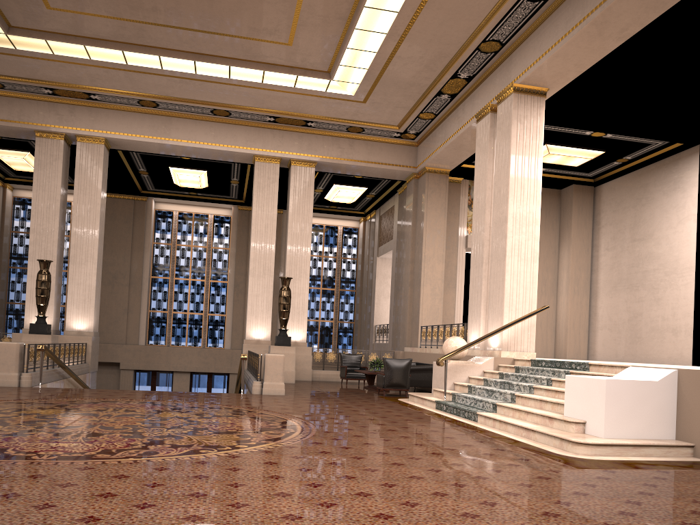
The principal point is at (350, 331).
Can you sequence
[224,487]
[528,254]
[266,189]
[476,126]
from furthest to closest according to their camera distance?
[266,189], [476,126], [528,254], [224,487]

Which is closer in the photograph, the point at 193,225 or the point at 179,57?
the point at 179,57

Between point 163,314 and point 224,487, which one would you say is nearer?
point 224,487

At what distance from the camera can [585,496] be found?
4508mm

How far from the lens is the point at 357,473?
194 inches

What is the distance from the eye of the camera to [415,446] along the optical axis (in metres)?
6.44

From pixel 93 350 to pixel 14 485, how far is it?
13.1 m

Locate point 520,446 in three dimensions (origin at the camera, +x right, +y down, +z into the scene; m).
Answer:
(1.93, 1.30, 6.80)

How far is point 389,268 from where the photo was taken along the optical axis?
75.3 feet

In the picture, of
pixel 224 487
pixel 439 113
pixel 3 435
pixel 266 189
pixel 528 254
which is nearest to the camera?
pixel 224 487

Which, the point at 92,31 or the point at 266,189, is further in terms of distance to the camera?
the point at 266,189

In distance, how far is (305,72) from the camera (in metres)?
14.1

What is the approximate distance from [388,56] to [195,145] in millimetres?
6371

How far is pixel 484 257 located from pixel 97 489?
10.3 meters

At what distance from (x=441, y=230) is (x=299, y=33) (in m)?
7.10

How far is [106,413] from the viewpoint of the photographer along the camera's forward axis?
7.93 m

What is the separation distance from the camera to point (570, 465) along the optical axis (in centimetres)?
576

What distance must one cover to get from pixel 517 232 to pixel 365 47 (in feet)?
16.5

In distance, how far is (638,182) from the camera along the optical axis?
54.9ft

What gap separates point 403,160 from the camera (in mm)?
17944

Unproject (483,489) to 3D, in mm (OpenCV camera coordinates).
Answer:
(1019, 1201, 4592)

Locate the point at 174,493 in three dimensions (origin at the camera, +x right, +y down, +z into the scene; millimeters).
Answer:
(-1166, 1079, 4005)

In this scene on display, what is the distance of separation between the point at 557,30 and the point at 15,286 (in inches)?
807
